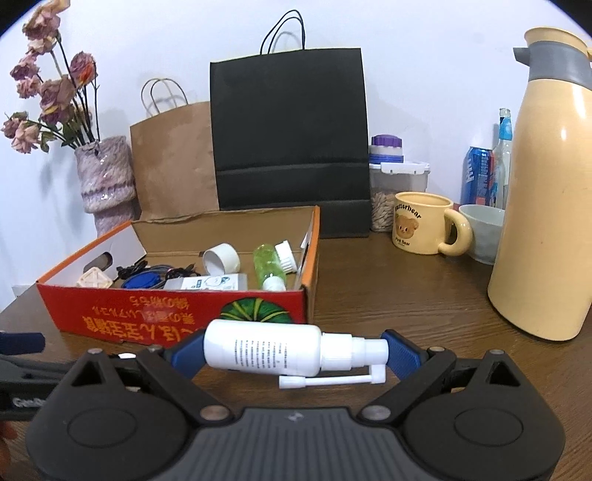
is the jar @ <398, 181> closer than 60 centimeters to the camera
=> Yes.
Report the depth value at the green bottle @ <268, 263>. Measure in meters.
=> 0.319 meters or so.
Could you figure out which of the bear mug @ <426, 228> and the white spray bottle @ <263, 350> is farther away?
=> I'd go with the bear mug.
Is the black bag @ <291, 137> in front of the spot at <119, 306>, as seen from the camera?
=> No.
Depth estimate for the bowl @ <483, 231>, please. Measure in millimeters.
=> It's 314 millimeters away.
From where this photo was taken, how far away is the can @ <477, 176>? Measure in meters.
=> Close to 0.460 meters.
